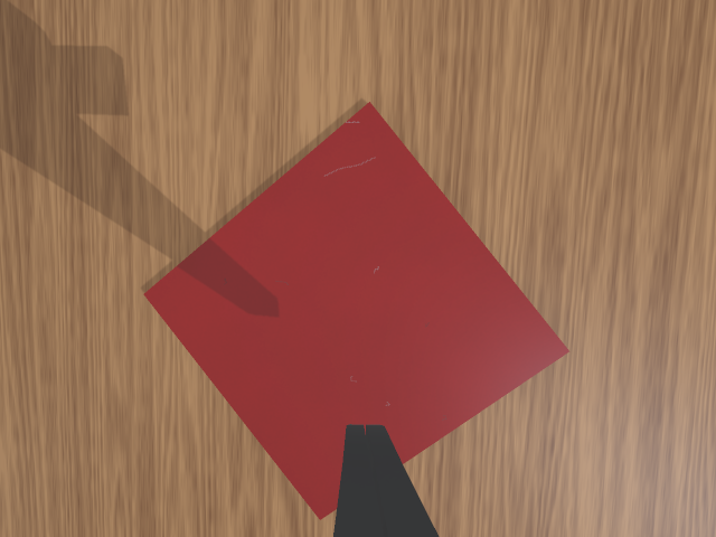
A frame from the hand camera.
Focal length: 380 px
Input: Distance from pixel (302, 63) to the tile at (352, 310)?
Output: 0.084 m
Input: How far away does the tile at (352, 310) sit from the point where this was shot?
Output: 0.128 m
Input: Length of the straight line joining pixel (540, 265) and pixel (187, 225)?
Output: 0.120 m
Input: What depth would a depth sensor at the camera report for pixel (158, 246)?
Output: 0.129 m
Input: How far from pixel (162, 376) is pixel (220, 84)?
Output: 0.106 m
